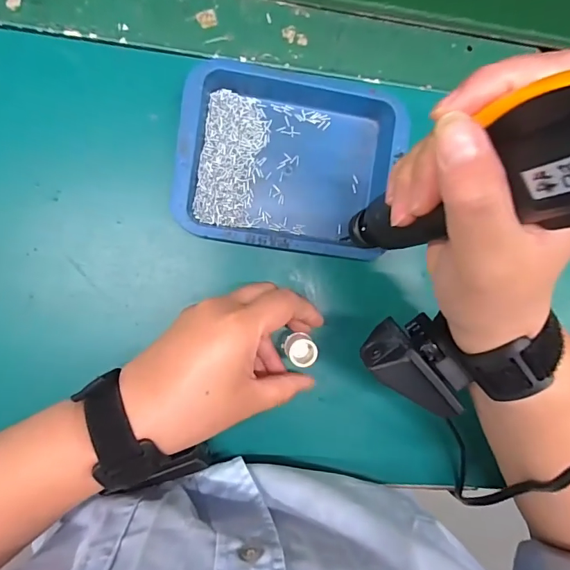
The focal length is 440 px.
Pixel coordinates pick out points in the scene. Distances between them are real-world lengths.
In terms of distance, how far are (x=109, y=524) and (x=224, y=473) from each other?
0.255 ft

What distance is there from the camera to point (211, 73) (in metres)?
0.294

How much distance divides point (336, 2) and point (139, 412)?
1.059 ft

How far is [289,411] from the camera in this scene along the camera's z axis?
0.333 metres

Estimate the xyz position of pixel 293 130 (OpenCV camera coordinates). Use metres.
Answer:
(0.006, -0.114, 0.321)

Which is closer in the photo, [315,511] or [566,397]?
[566,397]

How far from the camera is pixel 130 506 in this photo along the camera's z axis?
0.252m

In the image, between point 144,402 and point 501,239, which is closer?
point 501,239

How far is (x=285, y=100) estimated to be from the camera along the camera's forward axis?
321 millimetres

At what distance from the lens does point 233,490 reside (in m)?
0.285

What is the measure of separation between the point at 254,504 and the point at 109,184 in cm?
57.2

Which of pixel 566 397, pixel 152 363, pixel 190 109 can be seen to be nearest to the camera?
pixel 566 397

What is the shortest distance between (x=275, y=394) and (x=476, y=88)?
0.203 meters

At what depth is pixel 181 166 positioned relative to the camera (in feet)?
0.955

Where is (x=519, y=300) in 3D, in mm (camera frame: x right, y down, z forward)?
(92, 6, 172)

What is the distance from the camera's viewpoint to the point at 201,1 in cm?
31.4

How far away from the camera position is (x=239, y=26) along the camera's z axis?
0.317m

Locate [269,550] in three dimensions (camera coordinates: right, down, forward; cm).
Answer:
(-0.8, 13.1, 21.6)

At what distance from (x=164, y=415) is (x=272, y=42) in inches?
10.56

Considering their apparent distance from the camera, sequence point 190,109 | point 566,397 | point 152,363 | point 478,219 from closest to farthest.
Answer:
point 478,219, point 566,397, point 152,363, point 190,109

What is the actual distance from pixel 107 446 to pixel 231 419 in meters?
0.071

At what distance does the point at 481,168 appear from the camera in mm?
142

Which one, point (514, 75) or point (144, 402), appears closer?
point (514, 75)
